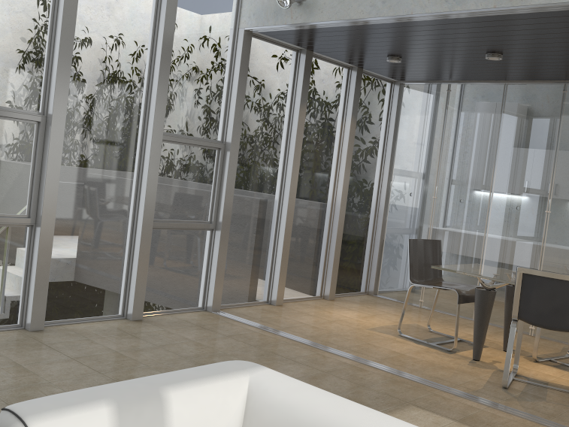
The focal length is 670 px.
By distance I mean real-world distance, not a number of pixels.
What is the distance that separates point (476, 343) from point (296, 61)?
10.9ft

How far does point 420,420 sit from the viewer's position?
4.09m

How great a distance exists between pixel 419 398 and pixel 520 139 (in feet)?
12.4

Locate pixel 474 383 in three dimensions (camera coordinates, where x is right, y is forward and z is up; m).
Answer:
(1.43, 5.05, -1.28)

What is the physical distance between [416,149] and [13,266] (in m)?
4.93

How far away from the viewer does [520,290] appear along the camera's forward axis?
492 centimetres

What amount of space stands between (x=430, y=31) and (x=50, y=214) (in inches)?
131

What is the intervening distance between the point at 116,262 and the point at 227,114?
175cm

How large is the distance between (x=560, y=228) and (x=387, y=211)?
2.14 m

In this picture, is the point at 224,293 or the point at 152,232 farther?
the point at 224,293

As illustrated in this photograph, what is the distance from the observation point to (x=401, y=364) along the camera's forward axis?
17.4 feet

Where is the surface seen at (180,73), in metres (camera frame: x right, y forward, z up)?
(-0.92, 5.85, 1.23)

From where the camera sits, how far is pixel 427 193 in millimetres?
7949

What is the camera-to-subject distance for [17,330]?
4973 millimetres

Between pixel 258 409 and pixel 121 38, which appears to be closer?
pixel 258 409

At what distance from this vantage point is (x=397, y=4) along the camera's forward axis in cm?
509

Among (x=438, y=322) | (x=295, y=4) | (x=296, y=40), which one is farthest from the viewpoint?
(x=438, y=322)

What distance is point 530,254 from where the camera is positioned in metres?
7.12

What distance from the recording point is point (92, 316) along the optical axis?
18.1 ft

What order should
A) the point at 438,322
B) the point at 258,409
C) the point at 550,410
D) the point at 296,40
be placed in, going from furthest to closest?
1. the point at 438,322
2. the point at 296,40
3. the point at 550,410
4. the point at 258,409

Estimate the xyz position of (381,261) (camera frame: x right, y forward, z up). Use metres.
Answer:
(1.22, 8.40, -0.60)

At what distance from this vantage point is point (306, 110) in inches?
283

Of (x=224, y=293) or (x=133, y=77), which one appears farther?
(x=224, y=293)
